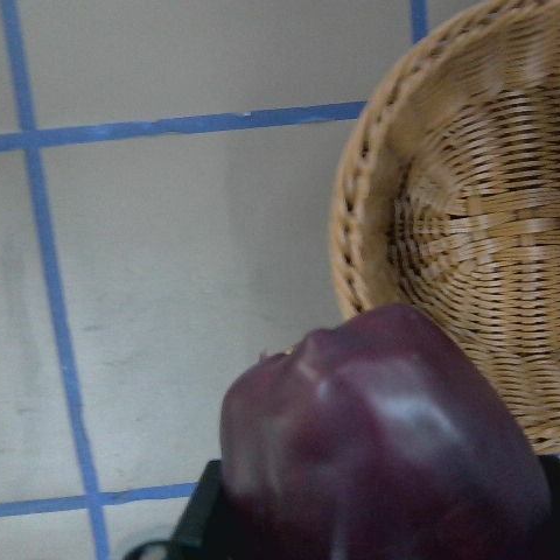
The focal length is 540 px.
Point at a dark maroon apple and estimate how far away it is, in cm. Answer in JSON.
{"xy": [370, 448], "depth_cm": 10.9}
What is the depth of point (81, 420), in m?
0.35
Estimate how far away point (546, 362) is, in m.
0.34
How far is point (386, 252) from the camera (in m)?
0.33
